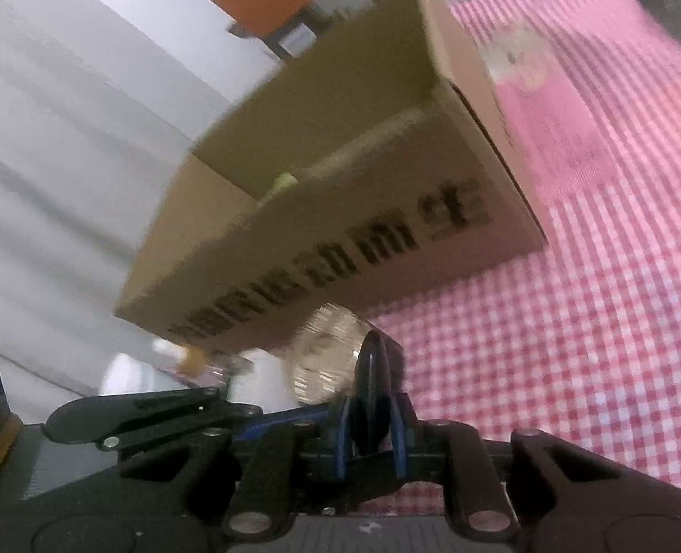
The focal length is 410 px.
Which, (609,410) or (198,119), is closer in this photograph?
(609,410)

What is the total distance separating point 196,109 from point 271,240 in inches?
55.82

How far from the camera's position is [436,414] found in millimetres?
193

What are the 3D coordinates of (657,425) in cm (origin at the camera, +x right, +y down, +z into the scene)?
(12.5, 5.7, 11.8)

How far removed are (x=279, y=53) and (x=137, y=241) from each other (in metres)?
0.74

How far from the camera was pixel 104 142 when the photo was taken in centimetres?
119.4

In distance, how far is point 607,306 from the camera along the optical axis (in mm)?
158

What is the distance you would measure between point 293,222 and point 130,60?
146.3 cm

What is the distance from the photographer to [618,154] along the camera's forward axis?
0.19 metres

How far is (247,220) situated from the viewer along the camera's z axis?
0.20 metres

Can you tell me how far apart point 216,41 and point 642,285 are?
1706 mm

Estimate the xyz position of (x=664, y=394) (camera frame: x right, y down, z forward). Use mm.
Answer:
(130, 45, 121)

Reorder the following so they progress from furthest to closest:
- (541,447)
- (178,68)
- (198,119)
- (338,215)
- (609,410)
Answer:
(198,119)
(178,68)
(338,215)
(609,410)
(541,447)

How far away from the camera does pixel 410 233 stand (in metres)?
0.20

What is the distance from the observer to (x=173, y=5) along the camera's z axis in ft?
4.12

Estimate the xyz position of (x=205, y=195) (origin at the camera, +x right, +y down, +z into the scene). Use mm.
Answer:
(-146, -89, 420)

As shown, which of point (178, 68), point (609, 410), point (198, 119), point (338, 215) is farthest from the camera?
point (198, 119)

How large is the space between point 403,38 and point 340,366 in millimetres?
271

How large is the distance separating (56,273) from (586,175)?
1.29 metres

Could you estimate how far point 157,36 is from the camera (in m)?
1.16

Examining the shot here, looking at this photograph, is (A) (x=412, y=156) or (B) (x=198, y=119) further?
(B) (x=198, y=119)

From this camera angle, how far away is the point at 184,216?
39.0 centimetres

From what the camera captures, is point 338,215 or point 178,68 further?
point 178,68
